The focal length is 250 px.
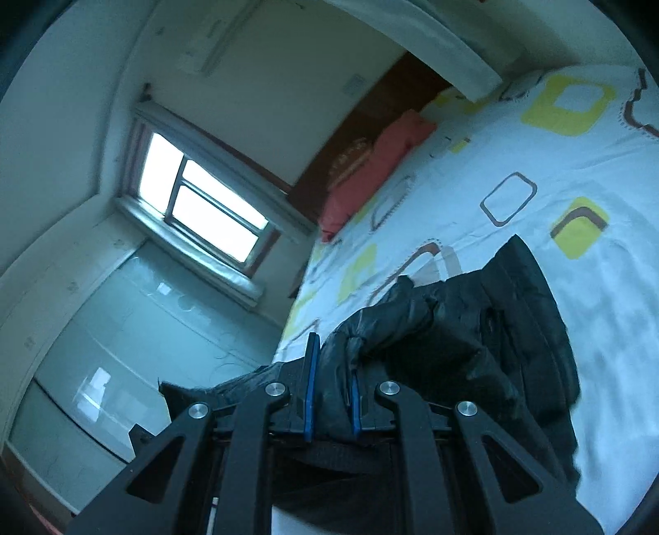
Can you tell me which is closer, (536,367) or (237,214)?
(536,367)

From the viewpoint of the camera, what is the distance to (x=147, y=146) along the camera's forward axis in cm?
176.4

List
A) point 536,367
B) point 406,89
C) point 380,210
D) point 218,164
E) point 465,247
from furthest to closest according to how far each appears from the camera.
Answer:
point 218,164 → point 406,89 → point 380,210 → point 465,247 → point 536,367

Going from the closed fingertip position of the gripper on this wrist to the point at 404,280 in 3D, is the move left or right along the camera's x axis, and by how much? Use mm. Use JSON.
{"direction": "right", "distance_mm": 133}

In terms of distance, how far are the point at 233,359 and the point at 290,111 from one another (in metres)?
2.19

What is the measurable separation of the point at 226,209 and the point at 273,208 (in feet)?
2.23

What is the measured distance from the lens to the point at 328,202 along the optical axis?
4.671ft

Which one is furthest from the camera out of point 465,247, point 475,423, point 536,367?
point 465,247

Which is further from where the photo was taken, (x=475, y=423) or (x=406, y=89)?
(x=406, y=89)

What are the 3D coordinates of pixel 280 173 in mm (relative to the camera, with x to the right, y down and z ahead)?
(-405, -786, 1823)

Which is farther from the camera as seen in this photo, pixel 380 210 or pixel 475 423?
pixel 380 210

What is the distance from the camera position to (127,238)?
206.5 cm

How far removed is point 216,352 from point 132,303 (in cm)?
95.8

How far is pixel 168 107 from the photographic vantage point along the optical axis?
1488mm

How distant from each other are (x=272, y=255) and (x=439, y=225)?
194.2 cm

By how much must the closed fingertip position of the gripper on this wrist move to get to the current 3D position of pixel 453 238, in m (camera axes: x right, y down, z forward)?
(0.219, -0.103, 0.295)

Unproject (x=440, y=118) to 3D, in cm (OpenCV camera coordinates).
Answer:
(51.5, -75.2, 96.9)

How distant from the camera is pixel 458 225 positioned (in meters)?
0.43

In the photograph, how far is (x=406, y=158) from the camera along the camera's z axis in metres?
1.05

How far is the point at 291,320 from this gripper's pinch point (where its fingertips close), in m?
1.04

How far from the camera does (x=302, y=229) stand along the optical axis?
191.4cm

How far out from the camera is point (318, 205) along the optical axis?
72.13 inches

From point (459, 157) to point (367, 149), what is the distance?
0.75m

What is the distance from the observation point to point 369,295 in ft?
1.97

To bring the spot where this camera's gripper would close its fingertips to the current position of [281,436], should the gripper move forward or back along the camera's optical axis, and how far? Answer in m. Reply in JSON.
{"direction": "back", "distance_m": 0.070}

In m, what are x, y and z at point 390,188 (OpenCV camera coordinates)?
(0.239, -0.360, 0.996)

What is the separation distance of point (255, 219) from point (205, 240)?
2.305 ft
